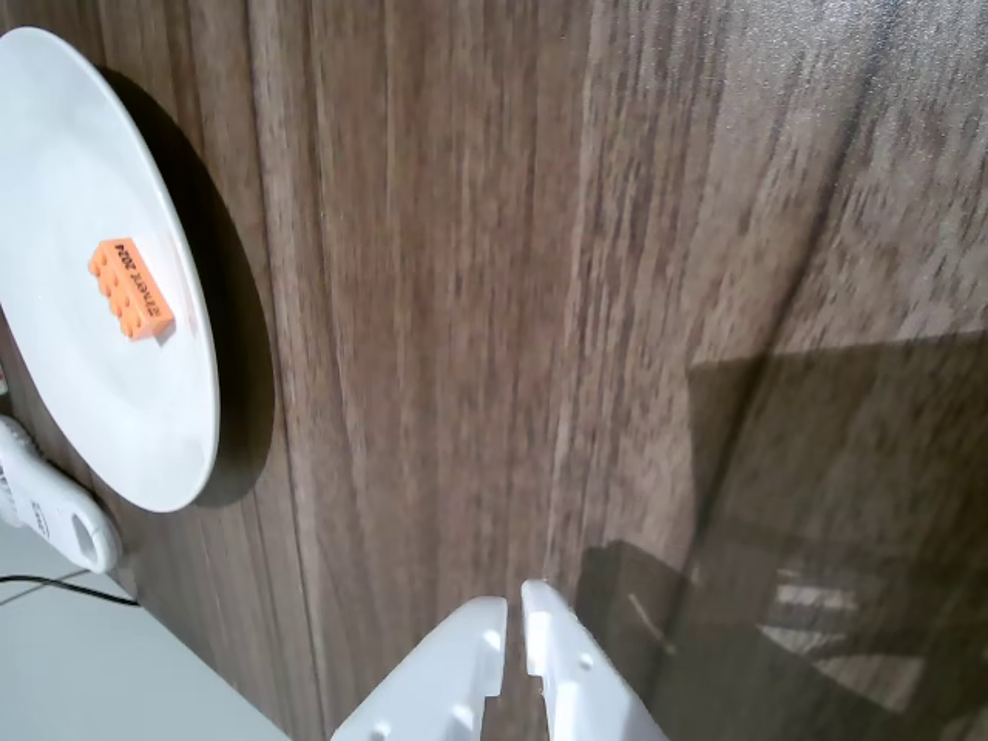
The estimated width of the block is 1.9 centimeters.
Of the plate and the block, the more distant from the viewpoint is the plate.
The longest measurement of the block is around 3.8 centimeters.
